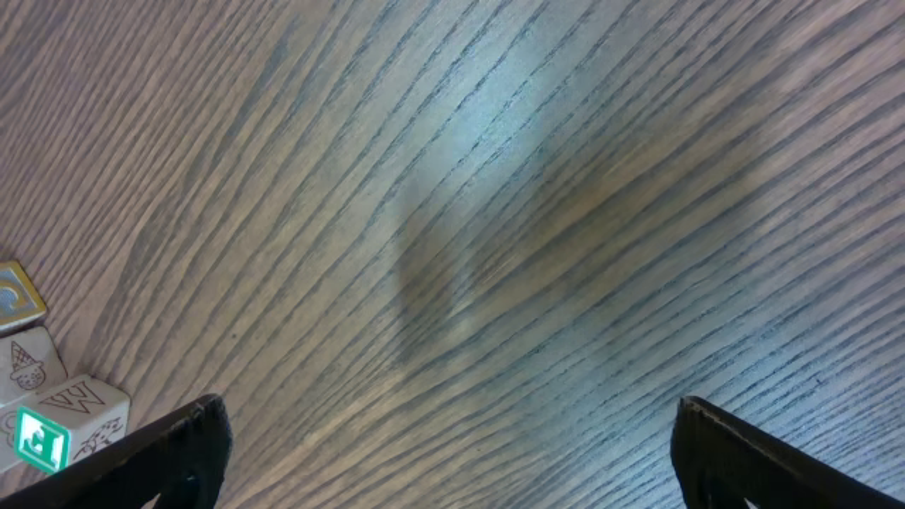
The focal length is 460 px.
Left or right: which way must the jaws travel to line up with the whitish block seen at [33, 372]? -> left
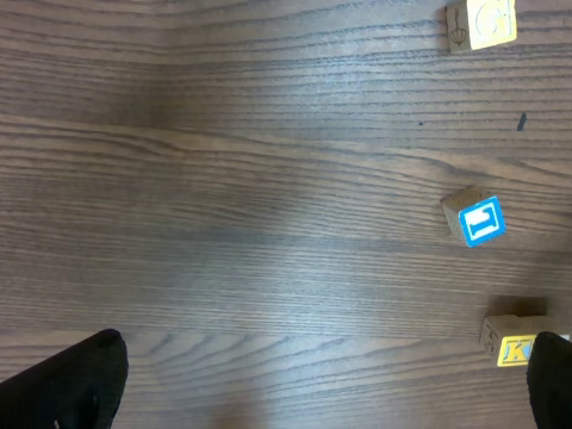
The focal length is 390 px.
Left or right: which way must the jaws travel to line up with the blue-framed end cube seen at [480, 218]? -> right
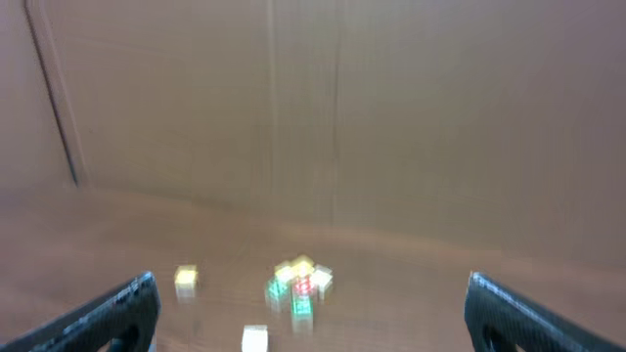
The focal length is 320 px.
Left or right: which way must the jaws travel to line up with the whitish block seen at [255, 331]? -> left
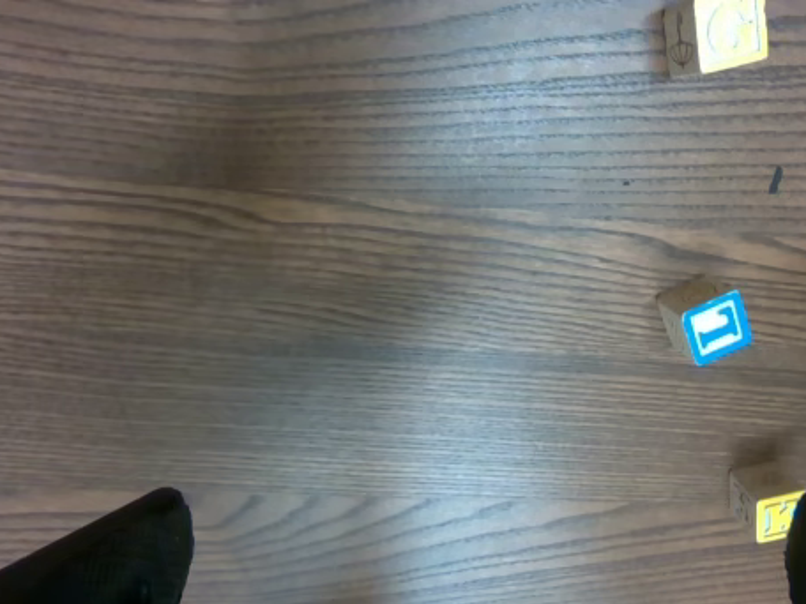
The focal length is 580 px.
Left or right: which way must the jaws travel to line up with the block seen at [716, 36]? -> right
